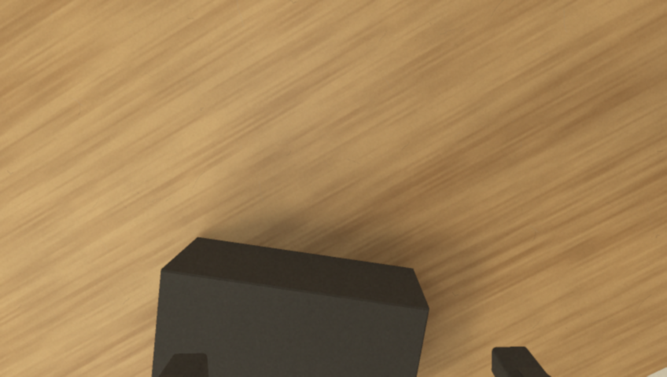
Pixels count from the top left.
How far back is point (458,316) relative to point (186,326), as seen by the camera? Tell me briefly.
By about 5.4 cm.
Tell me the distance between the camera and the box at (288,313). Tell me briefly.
Maybe 21.5 cm.
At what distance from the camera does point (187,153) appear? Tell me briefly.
About 26.0 cm from the camera.
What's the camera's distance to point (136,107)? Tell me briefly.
Maybe 25.7 cm.
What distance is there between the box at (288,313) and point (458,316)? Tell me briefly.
They're about 10.6 cm apart.
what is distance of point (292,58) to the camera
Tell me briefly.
It's about 25.0 cm away.
